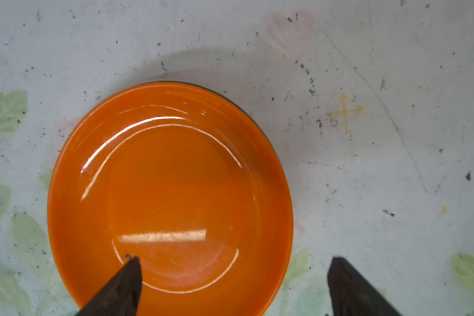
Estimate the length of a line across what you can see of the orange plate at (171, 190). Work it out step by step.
Physical span ~ 15.2 cm
Edge pixels: (47, 208), (292, 208)
Span in the image = 292 - 47 = 245 px
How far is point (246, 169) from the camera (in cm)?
16.6
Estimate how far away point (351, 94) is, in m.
0.168
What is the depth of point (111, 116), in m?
0.152
